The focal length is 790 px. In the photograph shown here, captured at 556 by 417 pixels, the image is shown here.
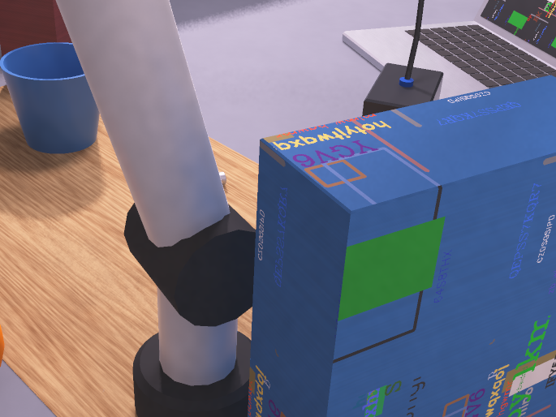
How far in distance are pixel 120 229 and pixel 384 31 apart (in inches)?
21.03

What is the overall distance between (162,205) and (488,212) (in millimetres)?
144

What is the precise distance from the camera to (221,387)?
423 mm

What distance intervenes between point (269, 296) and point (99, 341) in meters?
0.206

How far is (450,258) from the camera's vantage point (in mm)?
305

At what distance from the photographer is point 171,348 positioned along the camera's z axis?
414 mm

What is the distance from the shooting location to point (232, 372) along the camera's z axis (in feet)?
1.419

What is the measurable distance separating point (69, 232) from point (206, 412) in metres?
0.243

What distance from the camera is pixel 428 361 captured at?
13.09 inches

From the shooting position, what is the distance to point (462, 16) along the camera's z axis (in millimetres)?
1118

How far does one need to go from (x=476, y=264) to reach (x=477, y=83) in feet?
1.965

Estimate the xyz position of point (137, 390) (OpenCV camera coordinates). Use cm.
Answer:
(-7.7, 9.9, 42.9)

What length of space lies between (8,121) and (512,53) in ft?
1.937

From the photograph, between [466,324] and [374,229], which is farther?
[466,324]

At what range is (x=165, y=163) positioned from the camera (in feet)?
1.118

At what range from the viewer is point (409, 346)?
31.9cm

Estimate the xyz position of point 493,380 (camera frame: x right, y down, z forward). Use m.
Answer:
(0.102, 0.081, 0.371)

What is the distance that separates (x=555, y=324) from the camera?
377mm

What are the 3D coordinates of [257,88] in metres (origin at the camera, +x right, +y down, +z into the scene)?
(-0.022, -0.132, 0.860)
